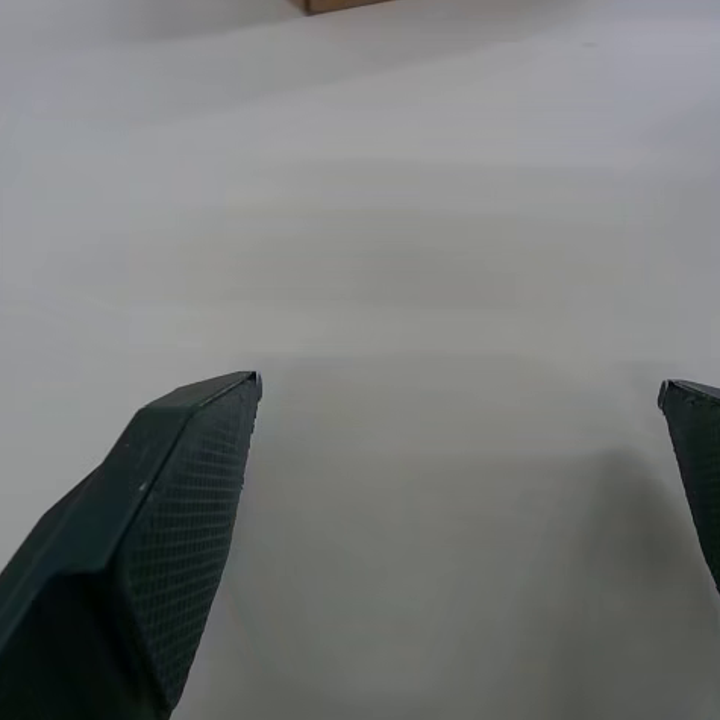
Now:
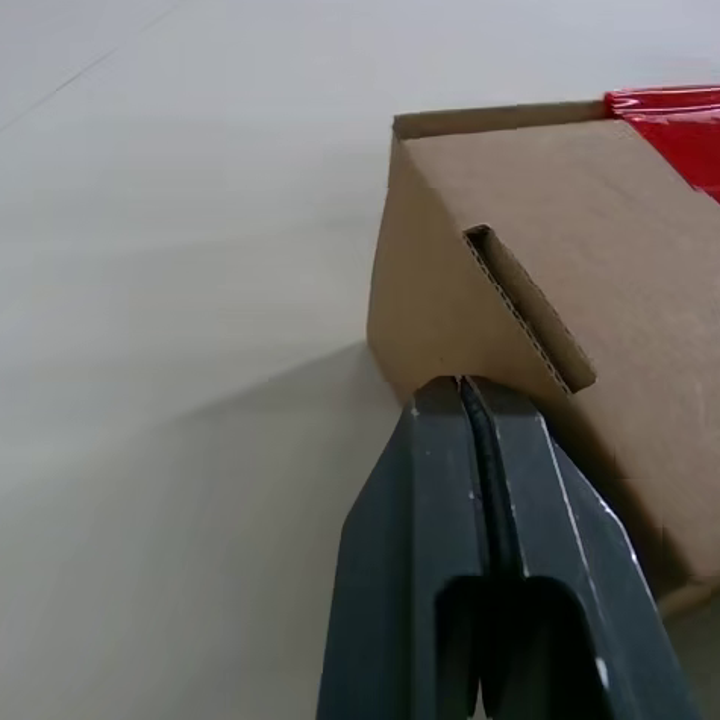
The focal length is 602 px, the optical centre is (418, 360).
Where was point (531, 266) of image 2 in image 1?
out of view
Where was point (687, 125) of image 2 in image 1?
out of view
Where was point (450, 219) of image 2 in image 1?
out of view
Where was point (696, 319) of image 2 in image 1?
out of view
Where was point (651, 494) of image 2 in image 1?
out of view
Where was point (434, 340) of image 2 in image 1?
out of view
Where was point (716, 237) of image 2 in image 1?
out of view
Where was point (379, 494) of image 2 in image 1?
on the gripper
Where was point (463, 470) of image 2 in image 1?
on the gripper
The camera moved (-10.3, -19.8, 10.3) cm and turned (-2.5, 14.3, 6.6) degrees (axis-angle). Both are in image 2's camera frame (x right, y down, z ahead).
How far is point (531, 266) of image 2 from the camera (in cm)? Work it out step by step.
Same point in image 1: out of view, so can't triangulate
Depth by eye ≈ 9.5 cm
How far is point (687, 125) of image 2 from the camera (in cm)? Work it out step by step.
Same point in image 1: out of view, so can't triangulate
Depth by eye ≈ 13.5 cm
